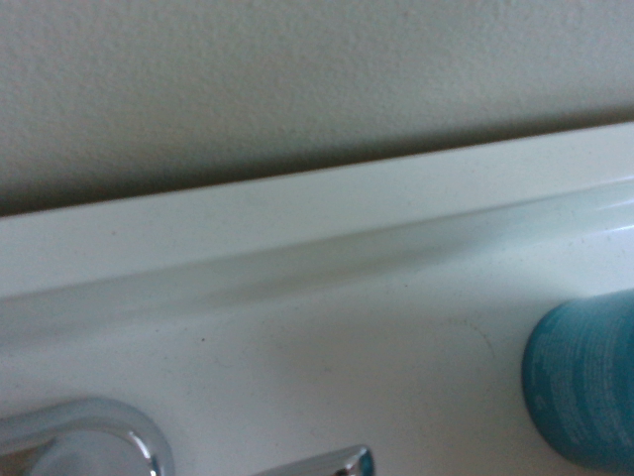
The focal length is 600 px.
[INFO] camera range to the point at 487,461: 0.220 metres
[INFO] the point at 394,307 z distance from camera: 0.224 metres
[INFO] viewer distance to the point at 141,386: 0.197 metres
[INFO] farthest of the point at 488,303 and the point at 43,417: The point at 488,303
